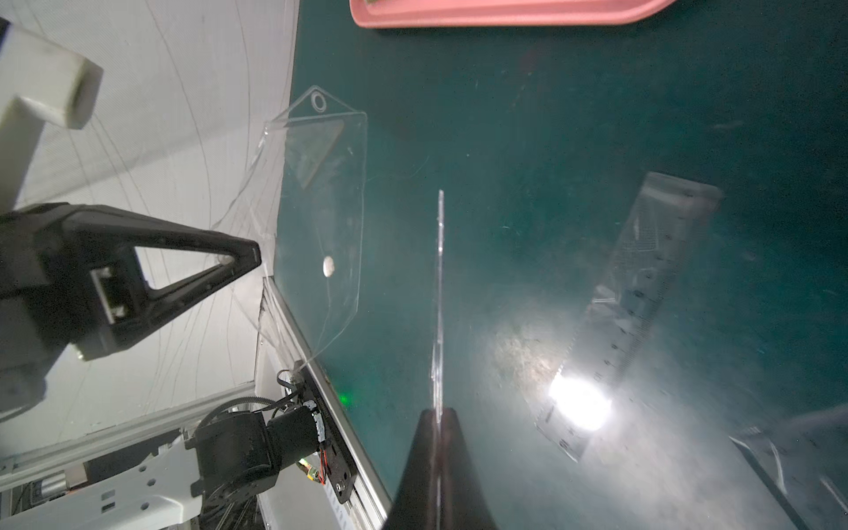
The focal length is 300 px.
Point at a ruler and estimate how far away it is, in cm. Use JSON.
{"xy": [675, 205], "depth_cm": 14.4}
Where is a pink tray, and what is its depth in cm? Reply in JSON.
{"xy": [387, 17], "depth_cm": 27.2}
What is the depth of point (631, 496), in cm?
16.2
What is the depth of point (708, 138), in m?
0.14
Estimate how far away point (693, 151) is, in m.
0.14
